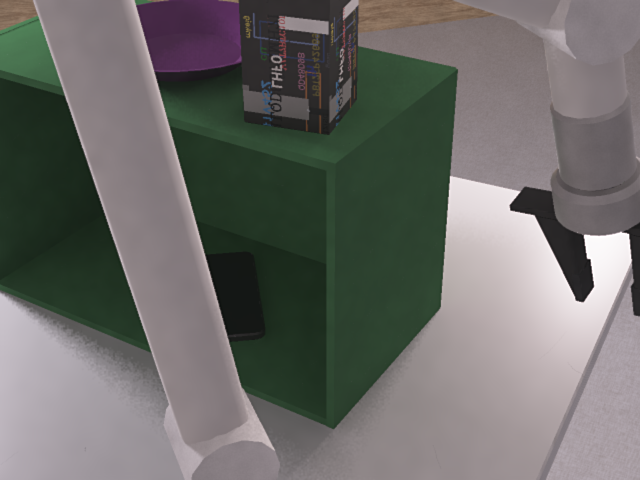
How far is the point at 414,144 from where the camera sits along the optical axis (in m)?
0.835

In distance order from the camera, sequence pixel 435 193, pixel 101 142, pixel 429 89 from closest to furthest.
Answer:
pixel 101 142
pixel 429 89
pixel 435 193

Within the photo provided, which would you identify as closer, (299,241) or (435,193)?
(435,193)

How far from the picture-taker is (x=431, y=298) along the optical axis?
972 mm

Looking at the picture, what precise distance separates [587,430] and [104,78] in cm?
169.9

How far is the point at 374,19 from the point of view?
3.878 m

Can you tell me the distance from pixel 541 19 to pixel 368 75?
289mm

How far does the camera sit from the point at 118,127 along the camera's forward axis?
1.670 feet

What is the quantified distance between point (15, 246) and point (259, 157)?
265 millimetres

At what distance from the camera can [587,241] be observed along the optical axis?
1.107m

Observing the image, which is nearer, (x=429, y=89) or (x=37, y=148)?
(x=429, y=89)

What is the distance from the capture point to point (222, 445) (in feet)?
2.063

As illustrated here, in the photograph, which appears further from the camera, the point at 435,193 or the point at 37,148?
the point at 37,148

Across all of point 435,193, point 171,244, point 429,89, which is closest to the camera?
point 171,244

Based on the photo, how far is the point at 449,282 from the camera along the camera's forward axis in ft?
3.415

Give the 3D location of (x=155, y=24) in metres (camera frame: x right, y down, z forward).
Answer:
(-0.152, -0.199, 0.937)

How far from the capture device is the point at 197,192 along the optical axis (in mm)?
1111

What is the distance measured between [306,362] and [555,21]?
43.8 centimetres

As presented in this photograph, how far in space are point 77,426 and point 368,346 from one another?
0.838 feet

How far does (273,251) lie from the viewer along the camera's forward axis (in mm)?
1078

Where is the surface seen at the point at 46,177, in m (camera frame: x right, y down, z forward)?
(-0.283, -0.065, 1.050)

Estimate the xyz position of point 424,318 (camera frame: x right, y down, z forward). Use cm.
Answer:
(10.0, 7.5, 97.1)

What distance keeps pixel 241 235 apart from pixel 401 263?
0.898 ft
